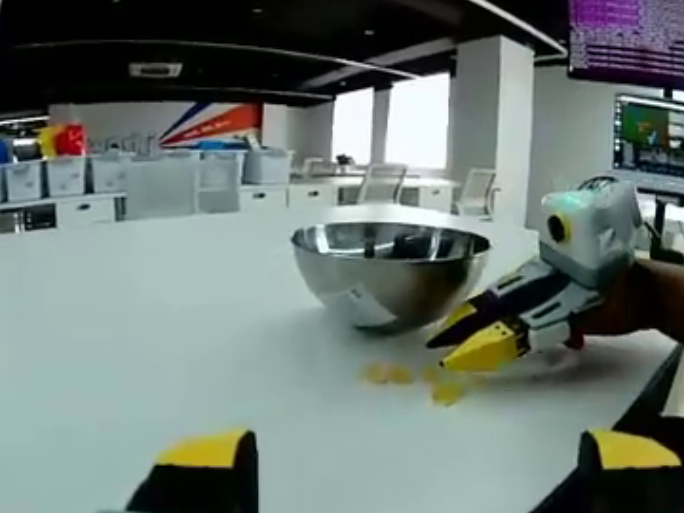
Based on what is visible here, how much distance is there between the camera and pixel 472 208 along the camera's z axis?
3656 millimetres

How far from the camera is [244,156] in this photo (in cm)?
265.0

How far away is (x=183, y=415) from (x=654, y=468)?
0.266 m

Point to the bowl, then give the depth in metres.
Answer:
(379,272), 0.313 metres

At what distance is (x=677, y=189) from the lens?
77.0cm

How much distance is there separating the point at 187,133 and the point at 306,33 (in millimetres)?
3254

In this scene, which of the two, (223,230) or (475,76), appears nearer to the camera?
(223,230)

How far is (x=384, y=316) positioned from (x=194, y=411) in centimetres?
17.3

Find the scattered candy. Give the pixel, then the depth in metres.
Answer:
(403, 377), 0.305 metres

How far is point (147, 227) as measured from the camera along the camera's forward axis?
969mm

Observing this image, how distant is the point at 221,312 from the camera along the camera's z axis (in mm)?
436

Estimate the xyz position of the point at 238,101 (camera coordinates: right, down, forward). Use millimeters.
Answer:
(-1903, -2654, 6534)

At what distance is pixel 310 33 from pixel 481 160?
278.8 cm

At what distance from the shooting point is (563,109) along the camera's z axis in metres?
4.326

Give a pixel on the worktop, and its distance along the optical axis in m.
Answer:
[84, 352], 0.317 m

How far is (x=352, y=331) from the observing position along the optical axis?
0.395m

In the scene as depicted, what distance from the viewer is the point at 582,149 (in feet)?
13.792

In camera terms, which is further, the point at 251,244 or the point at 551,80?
the point at 551,80

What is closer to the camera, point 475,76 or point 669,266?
point 669,266

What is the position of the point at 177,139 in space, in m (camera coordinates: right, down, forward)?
(-3.142, -2.102, 6.847)
